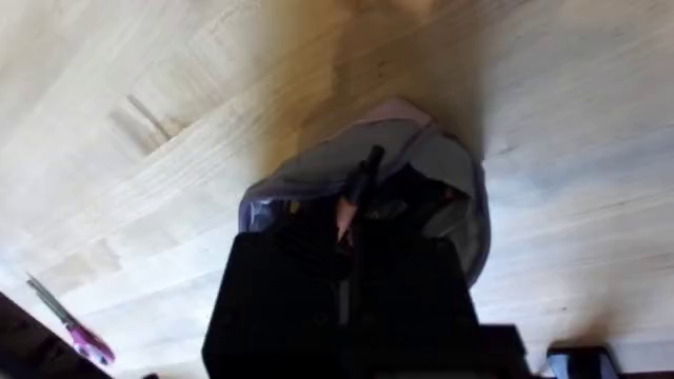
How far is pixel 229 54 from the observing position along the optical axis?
259 millimetres

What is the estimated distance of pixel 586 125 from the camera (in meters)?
0.217

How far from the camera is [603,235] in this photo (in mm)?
254

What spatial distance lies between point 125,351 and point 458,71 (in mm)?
687

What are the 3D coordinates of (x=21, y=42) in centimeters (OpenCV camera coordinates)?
(-25.9, -11.5, 31.1)

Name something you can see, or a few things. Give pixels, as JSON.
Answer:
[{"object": "pen", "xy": [358, 195]}]

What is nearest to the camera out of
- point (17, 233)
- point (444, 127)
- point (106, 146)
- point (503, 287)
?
point (444, 127)

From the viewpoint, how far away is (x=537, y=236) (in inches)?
10.63

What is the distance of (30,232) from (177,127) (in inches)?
13.37

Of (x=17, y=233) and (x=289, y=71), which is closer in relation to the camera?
(x=289, y=71)

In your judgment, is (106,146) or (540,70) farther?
(106,146)

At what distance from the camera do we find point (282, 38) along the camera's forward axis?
241mm

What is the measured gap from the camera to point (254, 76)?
10.35 inches

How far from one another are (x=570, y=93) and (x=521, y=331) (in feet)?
0.718

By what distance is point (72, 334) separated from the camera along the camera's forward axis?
61.0 cm

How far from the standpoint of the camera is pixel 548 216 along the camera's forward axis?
0.258 metres

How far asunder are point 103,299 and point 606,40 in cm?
63.1

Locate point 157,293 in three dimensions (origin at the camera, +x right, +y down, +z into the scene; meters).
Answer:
(-0.236, 0.140, 0.493)
